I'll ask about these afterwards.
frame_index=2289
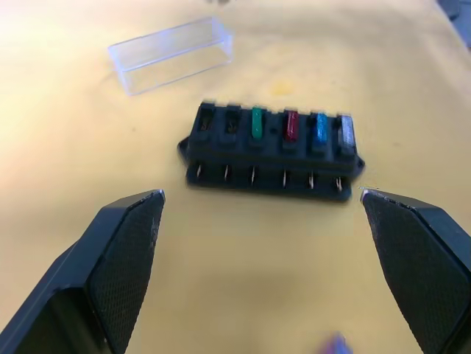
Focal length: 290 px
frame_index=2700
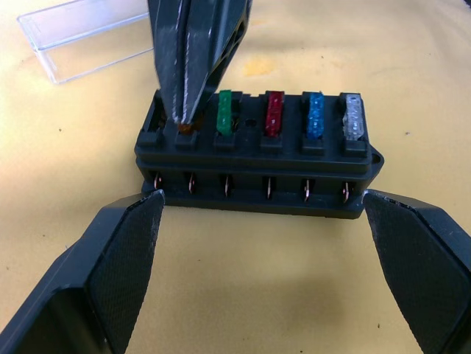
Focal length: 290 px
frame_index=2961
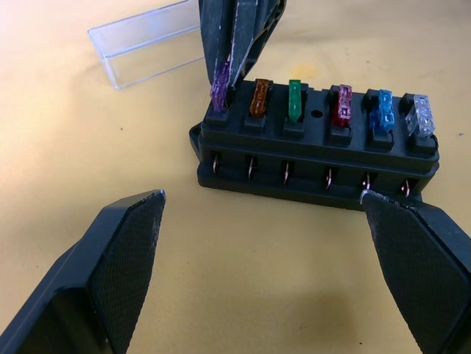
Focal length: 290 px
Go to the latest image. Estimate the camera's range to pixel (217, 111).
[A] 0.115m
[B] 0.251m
[A] 0.115m
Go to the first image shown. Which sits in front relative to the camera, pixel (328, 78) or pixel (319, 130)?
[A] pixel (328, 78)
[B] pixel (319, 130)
[B] pixel (319, 130)
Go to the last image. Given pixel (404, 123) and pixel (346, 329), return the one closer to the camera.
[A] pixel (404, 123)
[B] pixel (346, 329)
[B] pixel (346, 329)
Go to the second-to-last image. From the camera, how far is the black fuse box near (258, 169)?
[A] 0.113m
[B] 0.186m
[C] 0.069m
[A] 0.113m
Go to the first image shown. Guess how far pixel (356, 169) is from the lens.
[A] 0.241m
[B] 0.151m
[B] 0.151m
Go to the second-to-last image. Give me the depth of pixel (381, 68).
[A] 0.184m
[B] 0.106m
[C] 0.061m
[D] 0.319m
[A] 0.184m
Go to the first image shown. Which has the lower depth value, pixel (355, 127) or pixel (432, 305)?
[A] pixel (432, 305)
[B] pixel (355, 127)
[A] pixel (432, 305)
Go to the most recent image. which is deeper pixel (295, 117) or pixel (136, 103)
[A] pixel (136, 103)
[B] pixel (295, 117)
[A] pixel (136, 103)
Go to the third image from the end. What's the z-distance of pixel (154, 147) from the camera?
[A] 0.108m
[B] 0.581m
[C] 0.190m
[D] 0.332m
[C] 0.190m
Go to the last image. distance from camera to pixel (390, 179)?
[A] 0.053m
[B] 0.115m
[B] 0.115m
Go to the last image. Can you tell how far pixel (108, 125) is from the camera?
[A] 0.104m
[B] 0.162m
[B] 0.162m
